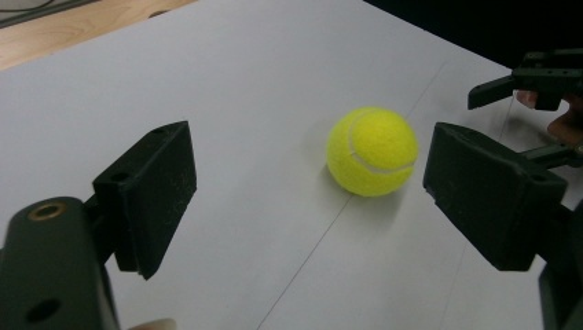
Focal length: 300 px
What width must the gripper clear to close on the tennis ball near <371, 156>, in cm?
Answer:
6.1
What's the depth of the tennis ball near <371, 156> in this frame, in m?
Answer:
0.197
